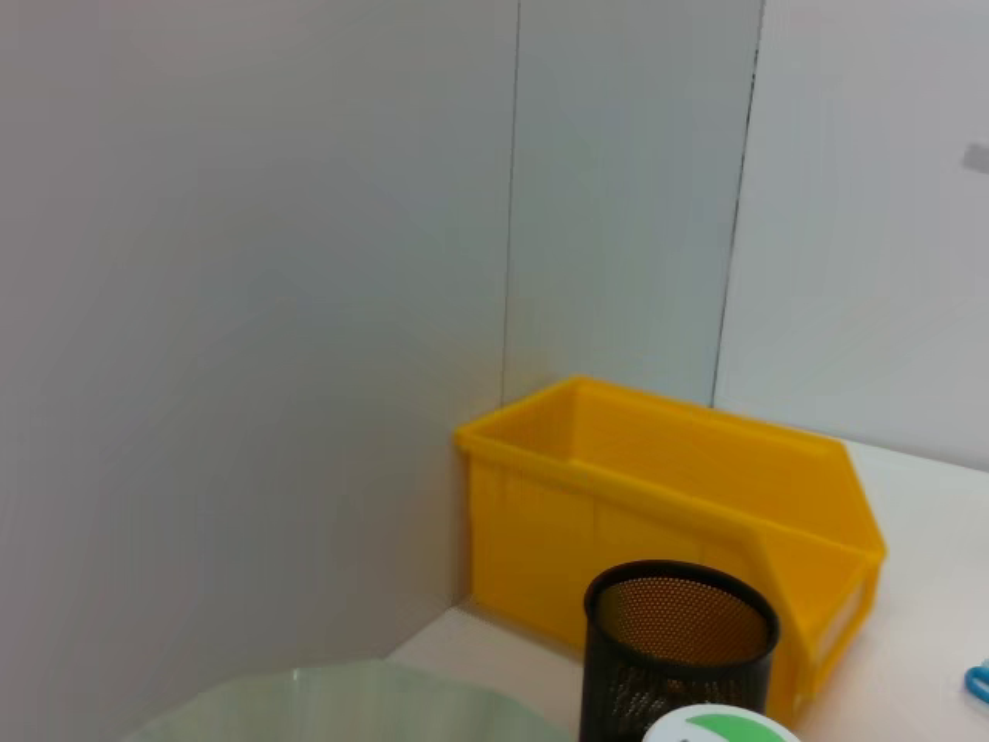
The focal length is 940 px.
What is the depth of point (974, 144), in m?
0.784
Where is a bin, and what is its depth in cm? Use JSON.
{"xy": [665, 495], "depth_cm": 48.2}
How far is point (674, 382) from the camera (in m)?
0.864
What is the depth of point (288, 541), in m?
0.454
